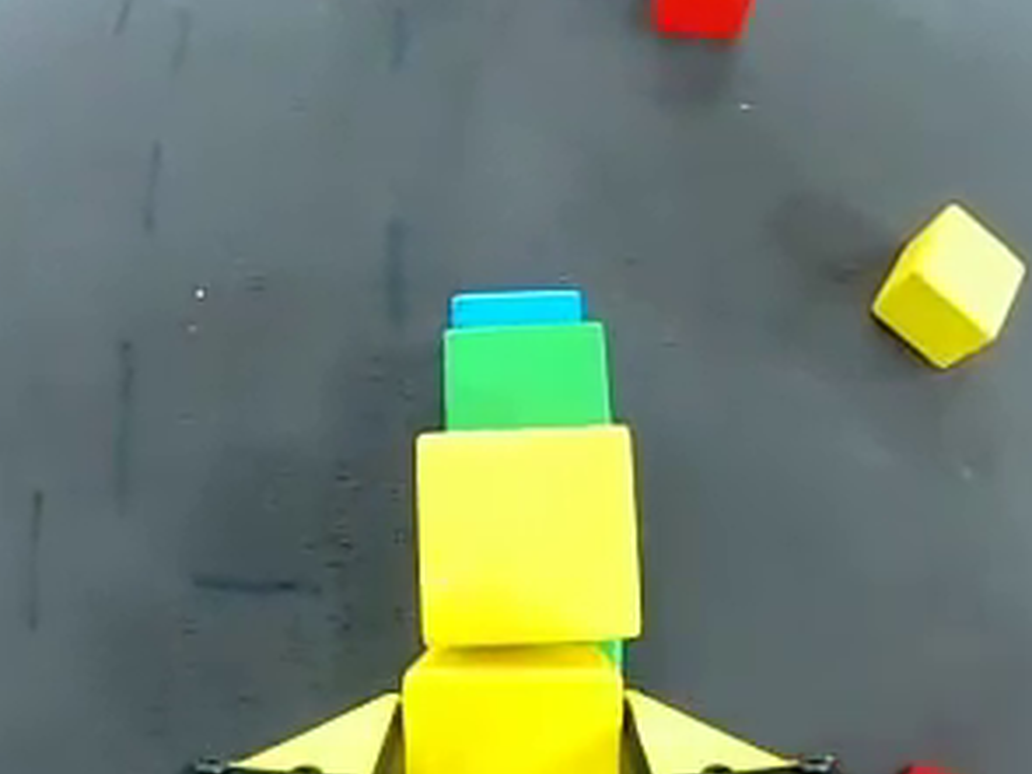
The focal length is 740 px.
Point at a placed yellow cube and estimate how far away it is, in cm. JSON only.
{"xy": [526, 516], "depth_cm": 10.4}
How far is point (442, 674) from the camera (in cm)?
10.2
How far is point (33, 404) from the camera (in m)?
0.201
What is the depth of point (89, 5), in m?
0.237
